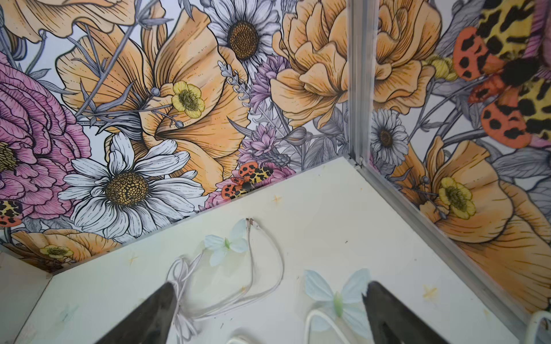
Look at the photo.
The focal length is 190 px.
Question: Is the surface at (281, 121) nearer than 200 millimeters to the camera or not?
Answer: Nope.

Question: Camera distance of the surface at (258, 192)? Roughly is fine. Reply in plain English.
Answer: The range from the camera to the surface at (258, 192) is 505 millimeters.

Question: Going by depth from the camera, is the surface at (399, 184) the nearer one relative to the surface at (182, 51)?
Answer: Nope.

